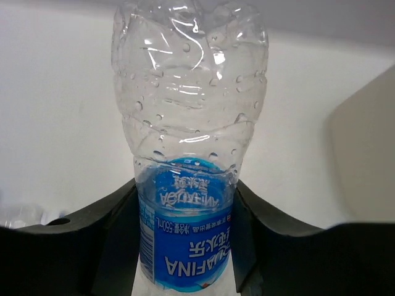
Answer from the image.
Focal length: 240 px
Robot, is the blue Aquafina label at (185, 246) under 1.3 inches from your finger tips?
No.
